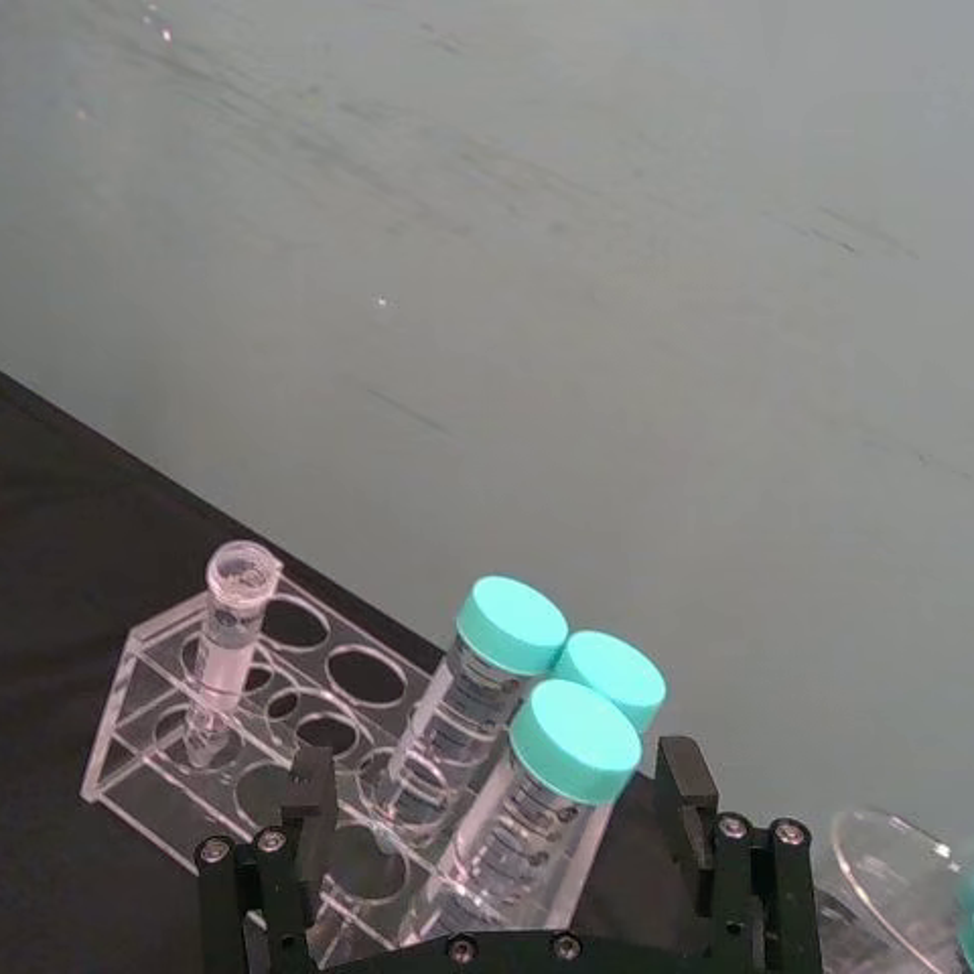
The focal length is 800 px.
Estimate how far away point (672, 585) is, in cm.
74.9
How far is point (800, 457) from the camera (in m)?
0.671
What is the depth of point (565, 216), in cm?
68.7
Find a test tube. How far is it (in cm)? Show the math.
Location: (512, 630)
Edges: (392, 828), (534, 589)
Apparent size = √((534 - 392)² + (828 - 589)²) = 278 px
True size ≈ 8.9 cm
Distance from the camera = focal length × true size / apparent size = 800 × 8.9 / 278 = 25.6 cm
